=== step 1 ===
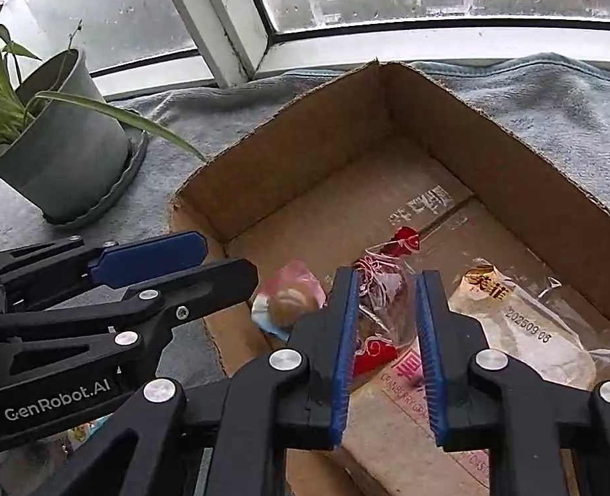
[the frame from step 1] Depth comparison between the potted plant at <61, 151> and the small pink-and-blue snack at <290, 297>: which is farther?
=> potted plant
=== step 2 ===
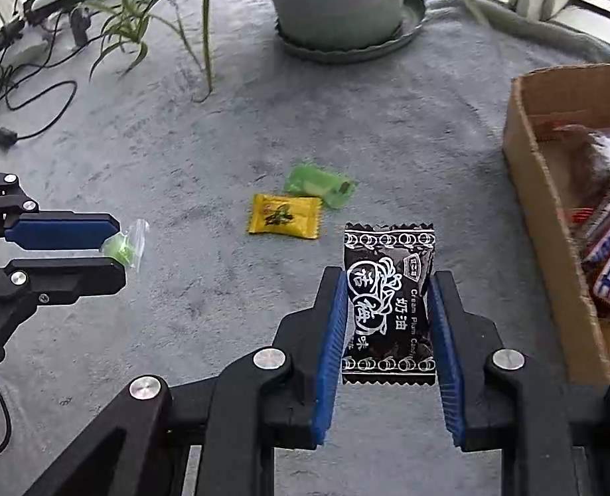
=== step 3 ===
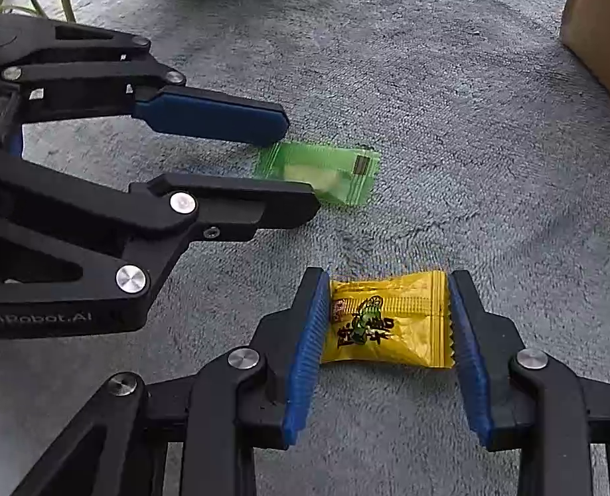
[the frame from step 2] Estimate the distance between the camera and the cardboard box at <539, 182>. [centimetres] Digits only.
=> 18.0
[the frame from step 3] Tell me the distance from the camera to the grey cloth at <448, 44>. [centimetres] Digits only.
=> 15.7
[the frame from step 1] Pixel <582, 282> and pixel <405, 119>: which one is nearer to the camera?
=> pixel <582, 282>
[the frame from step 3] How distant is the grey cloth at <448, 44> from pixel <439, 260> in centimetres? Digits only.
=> 10.1
